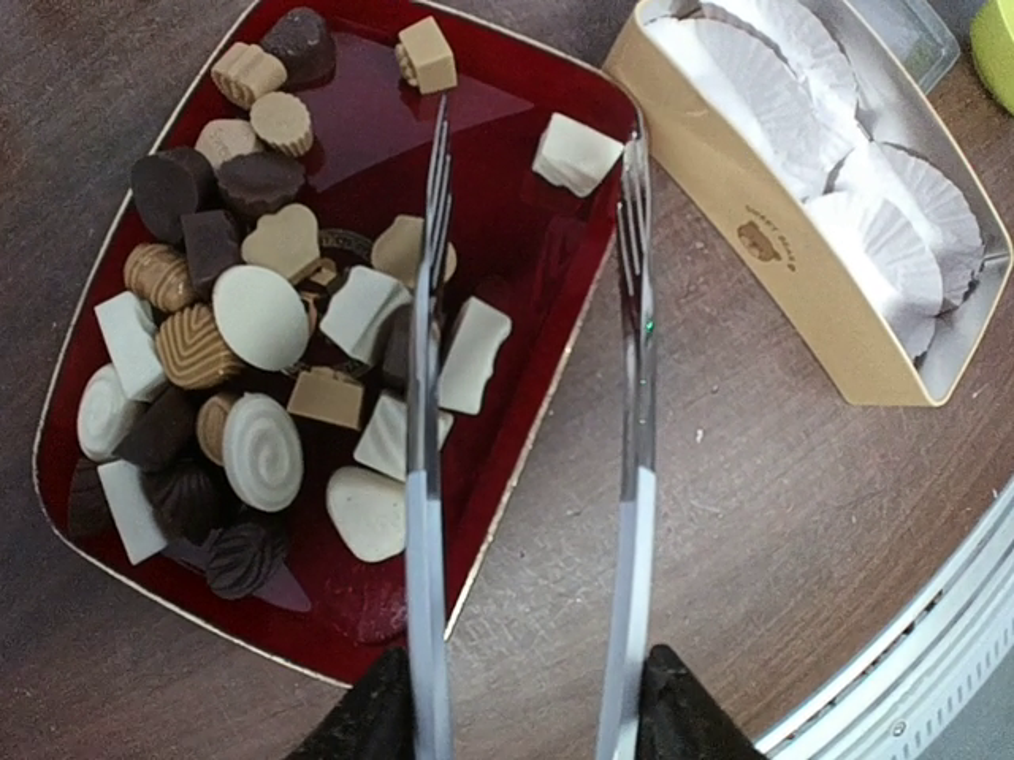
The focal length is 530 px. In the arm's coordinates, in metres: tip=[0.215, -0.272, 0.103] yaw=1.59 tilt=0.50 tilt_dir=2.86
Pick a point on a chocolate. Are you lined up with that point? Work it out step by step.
Chocolate: at (170, 181)
Where the gripper would land: (483, 553)
Error right in the image ≈ -0.110 m
Error up in the image ≈ 0.125 m
Image right, in the arm's axes = (cos(yaw), sin(yaw)) = (cos(1.59), sin(1.59)) = (-0.019, 1.000)
Image up, in the arm's axes = (-sin(yaw), cos(yaw)) = (-1.000, -0.019)
Move = error right × image right + error up × image up = -0.110 × (-0.019, 1.000) + 0.125 × (-1.000, -0.019) = (-0.123, -0.112) m
Goal = tip + move = (0.215, -0.272) + (-0.123, -0.112) = (0.092, -0.384) m
Length of the move = √((-0.123)² + (-0.112)²) = 0.166 m
Lined up (within 0.02 m)? 0.166 ≥ 0.02, so no
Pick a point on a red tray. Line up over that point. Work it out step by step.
Red tray: at (529, 241)
Where the gripper would land: (483, 553)
Error right in the image ≈ 0.016 m
Error up in the image ≈ 0.113 m
Image right, in the arm's axes = (cos(yaw), sin(yaw)) = (cos(1.59), sin(1.59)) = (-0.019, 1.000)
Image up, in the arm's axes = (-sin(yaw), cos(yaw)) = (-1.000, -0.019)
Move = error right × image right + error up × image up = 0.016 × (-0.019, 1.000) + 0.113 × (-1.000, -0.019) = (-0.113, 0.014) m
Goal = tip + move = (0.215, -0.272) + (-0.113, 0.014) = (0.102, -0.258) m
Length of the move = √((-0.113)² + 0.014²) = 0.114 m
Lined up to begin with (within 0.02 m)? 0.114 ≥ 0.02, so no
